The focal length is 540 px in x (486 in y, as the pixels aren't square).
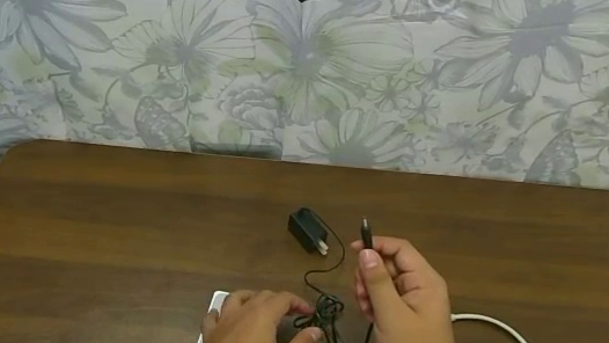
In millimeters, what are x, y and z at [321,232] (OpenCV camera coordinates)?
(20, 82, 698)

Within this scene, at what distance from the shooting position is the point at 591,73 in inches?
26.42

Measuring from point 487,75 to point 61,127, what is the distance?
59.1 centimetres

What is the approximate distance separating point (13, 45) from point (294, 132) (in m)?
0.386

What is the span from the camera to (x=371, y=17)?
1.982 ft

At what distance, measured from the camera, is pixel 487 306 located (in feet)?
2.201

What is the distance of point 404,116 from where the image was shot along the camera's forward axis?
2.380ft

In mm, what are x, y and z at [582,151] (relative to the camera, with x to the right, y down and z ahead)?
(387, -35, 774)

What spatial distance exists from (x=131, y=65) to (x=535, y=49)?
48.8cm

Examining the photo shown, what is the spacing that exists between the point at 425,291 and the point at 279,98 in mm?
381

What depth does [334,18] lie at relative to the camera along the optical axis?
23.82 inches

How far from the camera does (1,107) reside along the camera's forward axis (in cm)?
72.7

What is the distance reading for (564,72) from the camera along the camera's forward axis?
0.668m

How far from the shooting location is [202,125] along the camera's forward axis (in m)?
0.785

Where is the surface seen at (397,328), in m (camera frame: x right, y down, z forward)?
(0.069, 0.128, 0.433)

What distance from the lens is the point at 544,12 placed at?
1.904 ft
